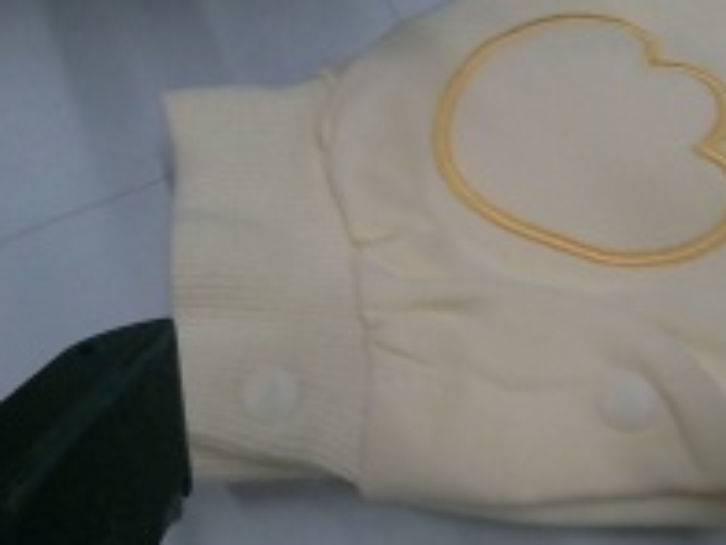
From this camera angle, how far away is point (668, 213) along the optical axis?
0.142 m

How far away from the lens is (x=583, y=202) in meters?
0.145

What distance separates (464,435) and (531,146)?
0.196 feet

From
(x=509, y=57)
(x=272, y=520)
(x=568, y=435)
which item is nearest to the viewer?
(x=568, y=435)

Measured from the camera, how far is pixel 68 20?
0.220 meters

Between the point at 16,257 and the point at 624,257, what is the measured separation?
129 millimetres

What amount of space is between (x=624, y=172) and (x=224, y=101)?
0.078m

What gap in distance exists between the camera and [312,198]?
14.7 cm

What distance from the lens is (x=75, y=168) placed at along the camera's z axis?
0.194 m

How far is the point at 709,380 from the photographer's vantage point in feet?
0.402

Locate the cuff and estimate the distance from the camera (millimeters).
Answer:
[264, 328], 132 millimeters

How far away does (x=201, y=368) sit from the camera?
130 millimetres

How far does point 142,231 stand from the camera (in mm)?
181

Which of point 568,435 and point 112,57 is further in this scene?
point 112,57

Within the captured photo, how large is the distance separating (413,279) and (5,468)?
0.078 metres

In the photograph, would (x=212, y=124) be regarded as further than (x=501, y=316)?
Yes

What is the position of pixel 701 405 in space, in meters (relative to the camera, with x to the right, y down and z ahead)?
(0.053, 0.021, 0.120)

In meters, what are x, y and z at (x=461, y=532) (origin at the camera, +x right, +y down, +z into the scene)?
(0.017, 0.044, 0.135)
